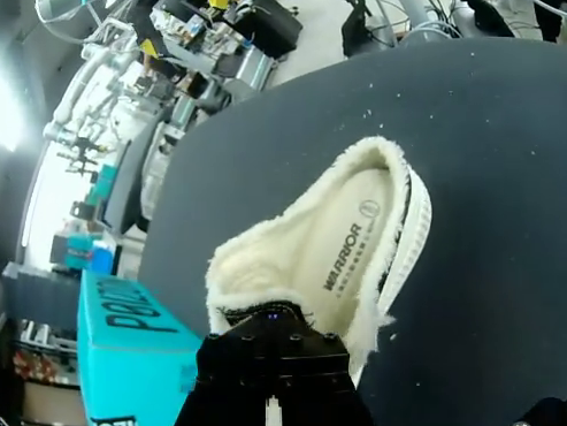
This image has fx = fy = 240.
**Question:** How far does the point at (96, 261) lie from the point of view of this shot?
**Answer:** ~1024 mm

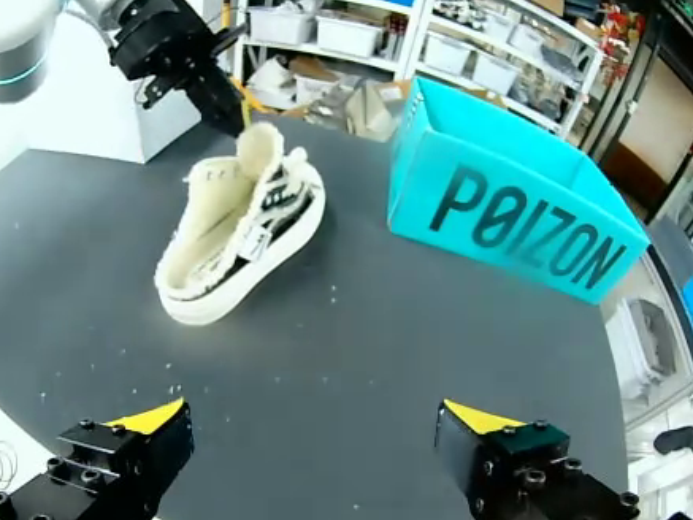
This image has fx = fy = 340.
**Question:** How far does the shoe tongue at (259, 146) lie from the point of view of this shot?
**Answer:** ~324 mm

